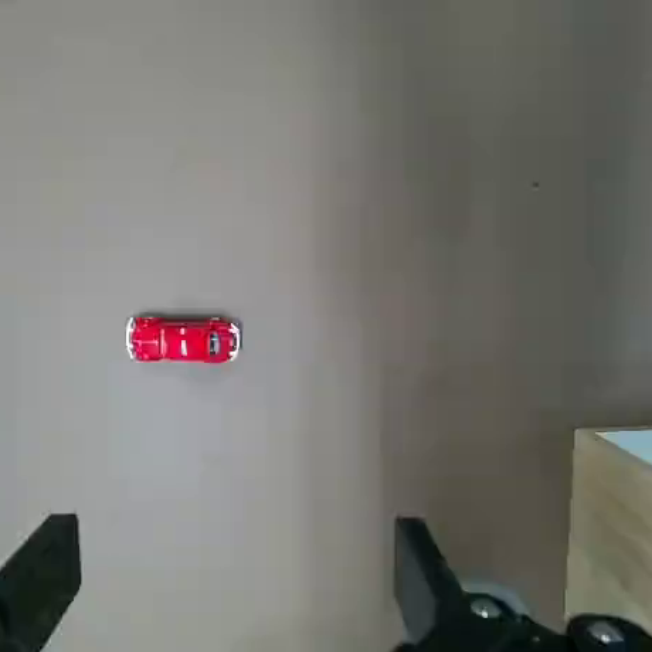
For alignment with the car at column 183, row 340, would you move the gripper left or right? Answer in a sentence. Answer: Compared with the jaws, the car at column 183, row 340 is off to the left.
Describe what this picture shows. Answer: A small red toy car sits on a plain grey-brown surface, with two black gripper fingers at the bottom and the corner of a wooden box at the lower right.
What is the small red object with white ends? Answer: A toy car
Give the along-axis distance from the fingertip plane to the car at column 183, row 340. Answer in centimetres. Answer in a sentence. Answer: Measured along the approach axis, the fingertips are short of the car at column 183, row 340 by 40.6 cm.
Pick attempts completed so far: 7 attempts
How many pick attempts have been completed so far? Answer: 7 attempts
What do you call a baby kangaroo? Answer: A joey
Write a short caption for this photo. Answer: Toy car near an open gripper
